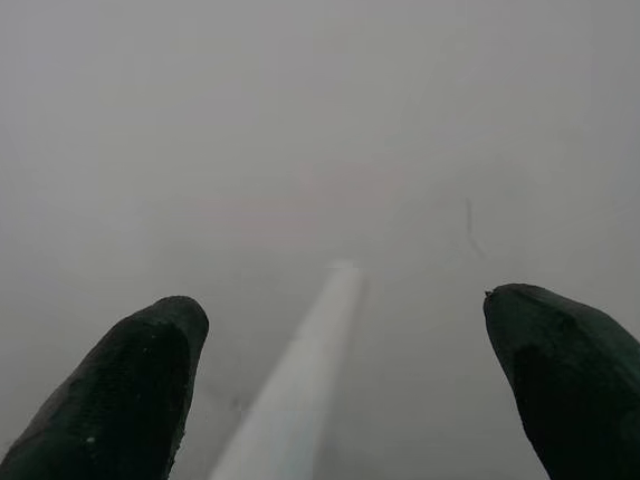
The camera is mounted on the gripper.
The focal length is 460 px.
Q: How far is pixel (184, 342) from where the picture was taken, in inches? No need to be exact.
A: 3in.
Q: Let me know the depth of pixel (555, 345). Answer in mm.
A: 73mm.
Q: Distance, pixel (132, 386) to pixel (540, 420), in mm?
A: 69mm.
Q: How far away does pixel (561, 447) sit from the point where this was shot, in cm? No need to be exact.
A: 7cm.
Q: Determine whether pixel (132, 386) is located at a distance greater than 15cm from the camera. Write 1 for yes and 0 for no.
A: 0
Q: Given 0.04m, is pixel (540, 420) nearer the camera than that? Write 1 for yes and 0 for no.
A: 0
